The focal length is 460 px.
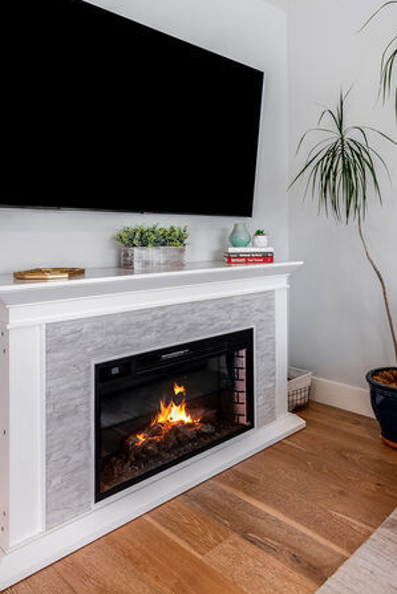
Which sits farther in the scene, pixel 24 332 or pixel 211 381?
pixel 211 381

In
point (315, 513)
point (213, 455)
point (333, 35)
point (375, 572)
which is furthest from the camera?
point (333, 35)

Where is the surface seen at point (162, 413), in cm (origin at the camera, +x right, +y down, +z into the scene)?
(-15, 49, 208)

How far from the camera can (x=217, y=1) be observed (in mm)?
2406

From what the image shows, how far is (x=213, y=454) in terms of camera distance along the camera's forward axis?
213 centimetres

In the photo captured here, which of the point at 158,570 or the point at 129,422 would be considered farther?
the point at 129,422

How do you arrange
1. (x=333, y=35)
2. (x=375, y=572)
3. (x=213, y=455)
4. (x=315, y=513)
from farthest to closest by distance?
(x=333, y=35) > (x=213, y=455) > (x=315, y=513) > (x=375, y=572)

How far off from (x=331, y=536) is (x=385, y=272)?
140 centimetres

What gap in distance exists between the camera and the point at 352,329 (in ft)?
8.72

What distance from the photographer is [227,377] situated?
231 centimetres

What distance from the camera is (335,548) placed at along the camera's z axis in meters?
1.56

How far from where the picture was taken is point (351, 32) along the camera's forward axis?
2.45 meters

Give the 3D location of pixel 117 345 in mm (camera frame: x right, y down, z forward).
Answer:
(-289, 169, 1737)

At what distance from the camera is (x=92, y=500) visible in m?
1.73

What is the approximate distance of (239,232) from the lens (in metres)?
2.35

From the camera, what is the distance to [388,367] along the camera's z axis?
2414 millimetres

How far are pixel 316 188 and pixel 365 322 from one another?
87 cm

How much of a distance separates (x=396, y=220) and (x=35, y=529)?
2.12 metres

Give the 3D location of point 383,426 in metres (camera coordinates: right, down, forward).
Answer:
(0.90, 0.62, 2.21)

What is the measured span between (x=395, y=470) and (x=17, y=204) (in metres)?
1.90

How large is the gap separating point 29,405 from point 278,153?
6.88 ft

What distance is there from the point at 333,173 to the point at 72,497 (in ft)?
6.38

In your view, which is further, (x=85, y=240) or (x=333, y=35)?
(x=333, y=35)
